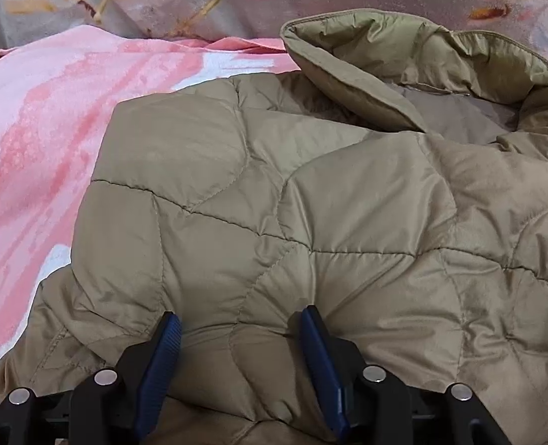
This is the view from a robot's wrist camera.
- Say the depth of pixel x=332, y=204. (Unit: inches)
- That's 5.3 in.
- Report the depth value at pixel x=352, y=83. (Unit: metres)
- About 0.166 m from the camera.
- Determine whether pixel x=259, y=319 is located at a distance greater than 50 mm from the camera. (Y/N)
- Y.
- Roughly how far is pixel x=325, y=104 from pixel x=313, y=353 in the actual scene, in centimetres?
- Around 17.9 cm, point to point.
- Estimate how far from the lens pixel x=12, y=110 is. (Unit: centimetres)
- Somewhere near 20.4 cm.
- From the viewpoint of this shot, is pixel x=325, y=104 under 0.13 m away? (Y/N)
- N.
